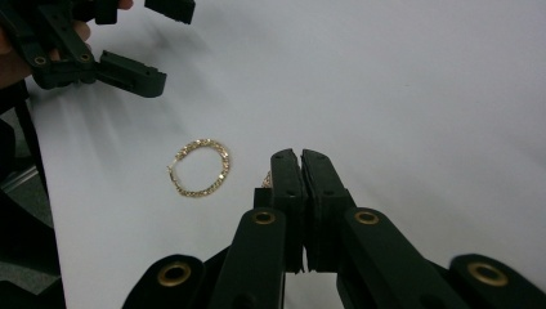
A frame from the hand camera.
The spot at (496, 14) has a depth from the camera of 0.210 m.
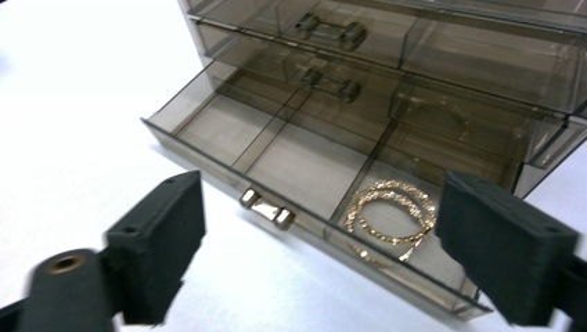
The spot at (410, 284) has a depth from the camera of 0.153 m.
